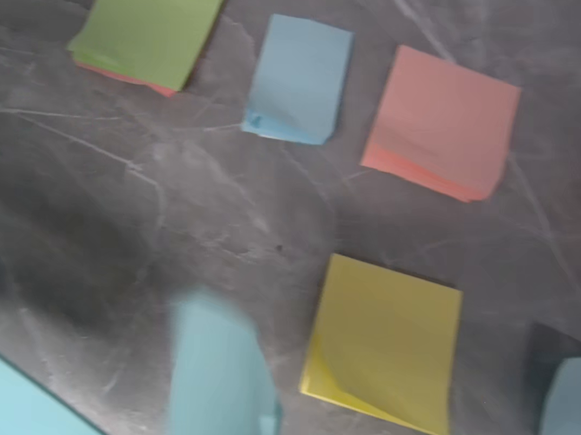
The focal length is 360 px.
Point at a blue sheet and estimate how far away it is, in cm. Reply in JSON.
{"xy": [306, 49], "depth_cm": 22.2}
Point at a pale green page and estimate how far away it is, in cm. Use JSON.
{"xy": [140, 38], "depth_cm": 22.4}
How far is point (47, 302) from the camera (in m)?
0.221
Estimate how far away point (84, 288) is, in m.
0.221
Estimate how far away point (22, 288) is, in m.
0.222
